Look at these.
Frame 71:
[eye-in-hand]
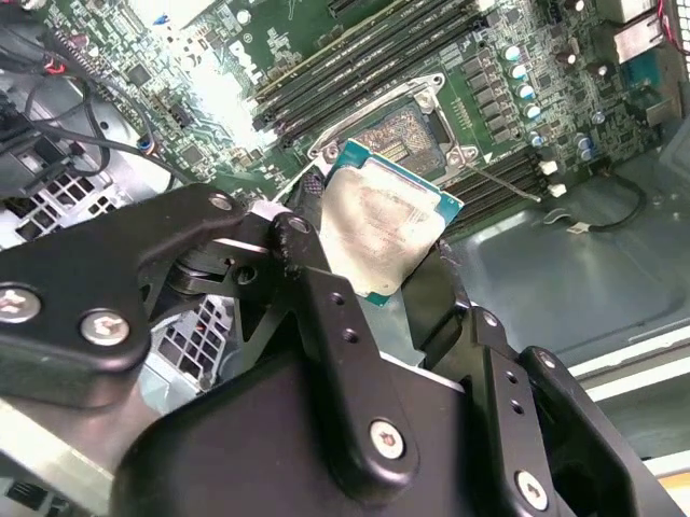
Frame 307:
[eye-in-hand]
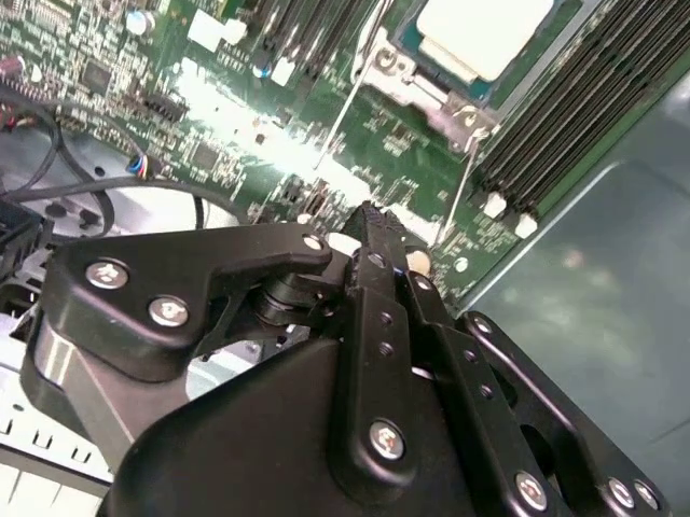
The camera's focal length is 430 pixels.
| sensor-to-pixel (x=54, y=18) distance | 18.4 cm |
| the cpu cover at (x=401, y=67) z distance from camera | 18.4 cm |
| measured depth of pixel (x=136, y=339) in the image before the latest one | 6.1 cm |
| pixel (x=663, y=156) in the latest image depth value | 17.6 cm |
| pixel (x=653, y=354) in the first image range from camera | 19.7 cm |
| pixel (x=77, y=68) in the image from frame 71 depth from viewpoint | 26.3 cm |
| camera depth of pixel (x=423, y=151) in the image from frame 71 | 29.3 cm |
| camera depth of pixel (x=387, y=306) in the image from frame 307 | 9.8 cm |
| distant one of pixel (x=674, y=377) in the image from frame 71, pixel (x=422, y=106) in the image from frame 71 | pixel (x=422, y=106) in the image from frame 71 |
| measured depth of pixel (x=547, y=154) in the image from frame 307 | 20.2 cm |
